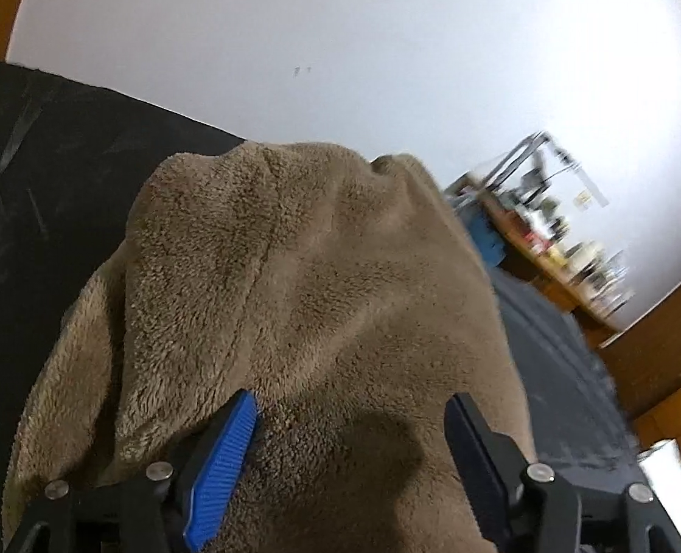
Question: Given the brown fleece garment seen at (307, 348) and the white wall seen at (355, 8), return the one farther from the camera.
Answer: Probably the white wall.

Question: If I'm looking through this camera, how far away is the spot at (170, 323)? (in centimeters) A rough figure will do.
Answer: Roughly 10cm from the viewpoint.

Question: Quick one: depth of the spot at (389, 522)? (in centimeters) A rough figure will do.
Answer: Roughly 9cm from the viewpoint.

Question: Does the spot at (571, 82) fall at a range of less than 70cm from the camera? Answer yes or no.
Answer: No

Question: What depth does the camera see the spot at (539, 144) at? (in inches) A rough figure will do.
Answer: Around 61in.

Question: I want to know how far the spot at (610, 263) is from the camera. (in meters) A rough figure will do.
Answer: Maybe 1.85m.

